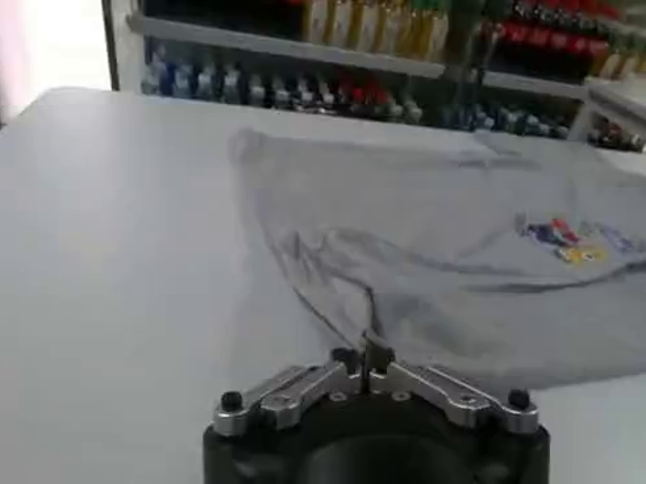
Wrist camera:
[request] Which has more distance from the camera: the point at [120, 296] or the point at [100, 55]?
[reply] The point at [100, 55]
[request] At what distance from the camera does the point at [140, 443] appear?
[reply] ~195 millimeters
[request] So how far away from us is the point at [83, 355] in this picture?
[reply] ~228 millimeters
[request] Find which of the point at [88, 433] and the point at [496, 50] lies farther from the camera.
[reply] The point at [496, 50]
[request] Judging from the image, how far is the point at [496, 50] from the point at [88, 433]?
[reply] ~1473 millimeters
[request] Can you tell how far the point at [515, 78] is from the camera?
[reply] ~1331 millimeters
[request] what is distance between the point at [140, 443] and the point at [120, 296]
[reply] ~99 millimeters
